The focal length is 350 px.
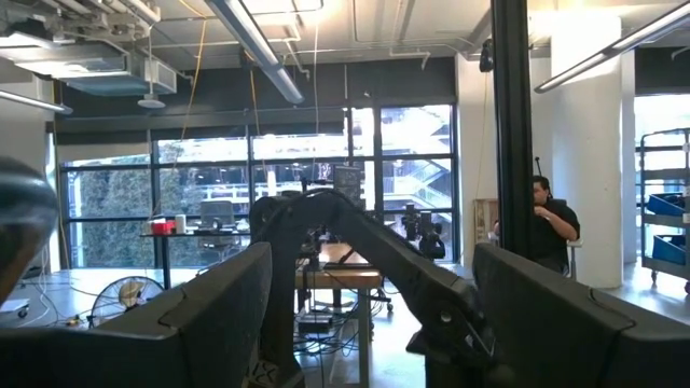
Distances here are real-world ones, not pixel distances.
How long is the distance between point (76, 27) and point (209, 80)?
1.435 m

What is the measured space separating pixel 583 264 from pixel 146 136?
5.482 metres

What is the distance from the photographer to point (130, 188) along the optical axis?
4585 mm

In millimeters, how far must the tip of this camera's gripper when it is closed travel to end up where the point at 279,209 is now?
357

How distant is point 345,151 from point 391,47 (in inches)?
52.77

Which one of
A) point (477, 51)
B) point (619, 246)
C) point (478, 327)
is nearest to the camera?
point (478, 327)

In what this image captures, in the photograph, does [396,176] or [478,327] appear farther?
[396,176]

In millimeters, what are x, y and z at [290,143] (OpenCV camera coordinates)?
(-718, -674, 4422)

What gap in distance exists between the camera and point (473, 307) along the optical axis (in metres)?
0.363

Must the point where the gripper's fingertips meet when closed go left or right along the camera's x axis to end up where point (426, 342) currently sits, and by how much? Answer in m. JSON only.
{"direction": "right", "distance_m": 0.078}

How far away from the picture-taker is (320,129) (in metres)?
4.403

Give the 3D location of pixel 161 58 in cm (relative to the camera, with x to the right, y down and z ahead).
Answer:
(-230.5, -171.5, 428.7)

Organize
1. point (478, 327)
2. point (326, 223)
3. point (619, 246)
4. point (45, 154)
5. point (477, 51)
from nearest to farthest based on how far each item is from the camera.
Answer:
1. point (478, 327)
2. point (326, 223)
3. point (619, 246)
4. point (477, 51)
5. point (45, 154)

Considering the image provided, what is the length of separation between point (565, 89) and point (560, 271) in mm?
2224

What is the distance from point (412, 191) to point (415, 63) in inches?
63.68

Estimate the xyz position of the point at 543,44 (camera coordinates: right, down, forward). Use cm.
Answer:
(219.1, -169.9, 385.2)

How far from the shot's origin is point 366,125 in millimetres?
4398

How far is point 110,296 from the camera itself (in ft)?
9.684

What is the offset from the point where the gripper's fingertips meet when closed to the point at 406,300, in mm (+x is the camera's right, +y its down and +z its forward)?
(57, 96, 281)

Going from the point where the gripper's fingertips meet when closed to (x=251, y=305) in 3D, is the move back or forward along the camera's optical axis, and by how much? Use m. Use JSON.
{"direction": "back", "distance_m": 0.023}

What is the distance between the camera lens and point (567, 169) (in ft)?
12.400

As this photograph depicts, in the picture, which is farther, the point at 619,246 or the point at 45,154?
the point at 45,154

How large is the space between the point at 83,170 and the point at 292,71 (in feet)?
10.188

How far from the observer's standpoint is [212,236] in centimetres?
418.4

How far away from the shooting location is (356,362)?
2265mm

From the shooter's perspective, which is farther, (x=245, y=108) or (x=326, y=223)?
(x=245, y=108)

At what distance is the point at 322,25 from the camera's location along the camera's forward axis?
3620 mm
